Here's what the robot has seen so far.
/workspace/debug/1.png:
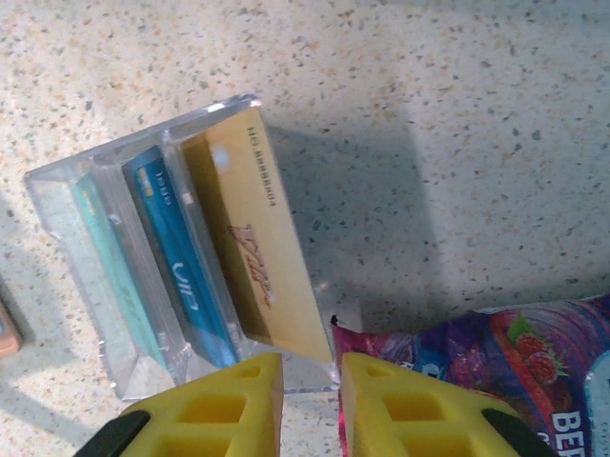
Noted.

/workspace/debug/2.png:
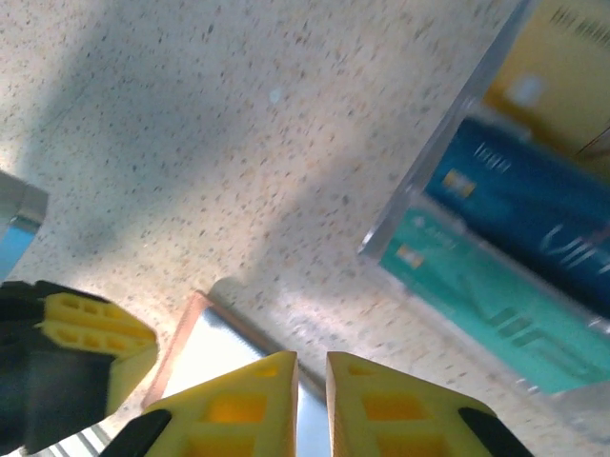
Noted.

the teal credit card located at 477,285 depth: 139 mm
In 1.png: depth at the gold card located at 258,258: 132 mm
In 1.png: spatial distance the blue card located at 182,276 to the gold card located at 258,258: 37 mm
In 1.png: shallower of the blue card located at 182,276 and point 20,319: the blue card located at 182,276
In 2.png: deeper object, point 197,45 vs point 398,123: point 197,45
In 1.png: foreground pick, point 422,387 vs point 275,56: point 422,387
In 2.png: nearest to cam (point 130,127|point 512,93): point 512,93
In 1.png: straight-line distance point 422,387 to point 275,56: 147 mm
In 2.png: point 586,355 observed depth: 124 mm
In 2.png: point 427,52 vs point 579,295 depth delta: 47 mm
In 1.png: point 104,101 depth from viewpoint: 177 mm
